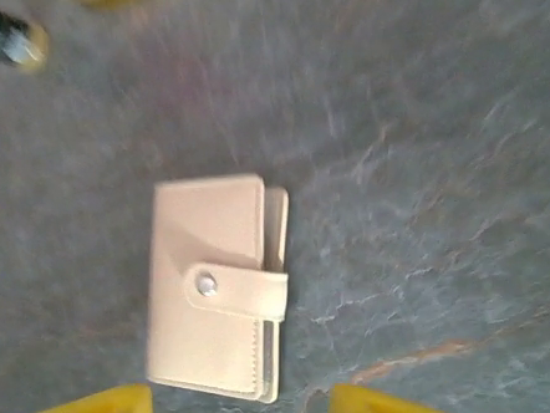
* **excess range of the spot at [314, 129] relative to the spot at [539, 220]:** 5 cm
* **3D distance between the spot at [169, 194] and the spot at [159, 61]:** 10 cm
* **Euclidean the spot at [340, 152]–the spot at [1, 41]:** 27 cm
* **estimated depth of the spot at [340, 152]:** 23 cm
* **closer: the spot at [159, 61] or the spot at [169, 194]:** the spot at [169, 194]
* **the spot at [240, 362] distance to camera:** 22 cm
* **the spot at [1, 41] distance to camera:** 34 cm
